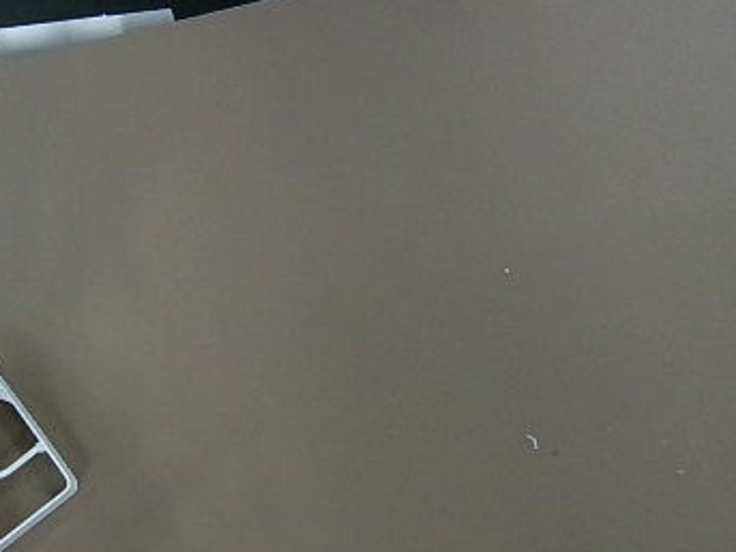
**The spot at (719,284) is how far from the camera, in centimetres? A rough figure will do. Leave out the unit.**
51

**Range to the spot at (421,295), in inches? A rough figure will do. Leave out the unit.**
20

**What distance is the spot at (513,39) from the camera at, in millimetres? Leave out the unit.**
548

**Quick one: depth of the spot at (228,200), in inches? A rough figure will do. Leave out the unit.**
21

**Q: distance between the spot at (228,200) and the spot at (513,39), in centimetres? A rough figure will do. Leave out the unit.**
17

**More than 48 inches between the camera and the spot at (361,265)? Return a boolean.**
false

